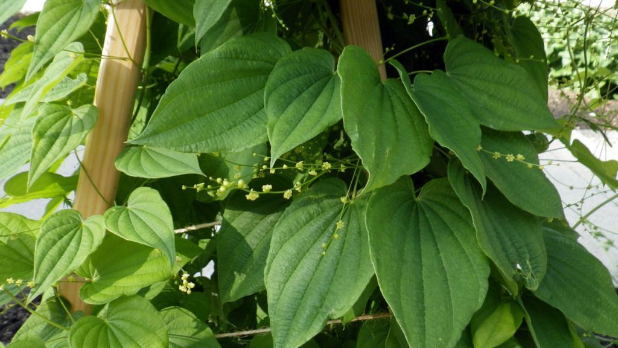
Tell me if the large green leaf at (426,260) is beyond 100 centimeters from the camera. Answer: nope
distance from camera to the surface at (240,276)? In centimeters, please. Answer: Roughly 82.7 centimeters.
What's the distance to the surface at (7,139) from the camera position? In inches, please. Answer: Roughly 32.2 inches.
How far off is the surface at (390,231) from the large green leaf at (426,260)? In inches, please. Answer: Best guess: 1.5 inches.
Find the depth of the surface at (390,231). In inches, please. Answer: Depth: 29.6 inches.
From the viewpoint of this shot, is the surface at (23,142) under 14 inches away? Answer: nope
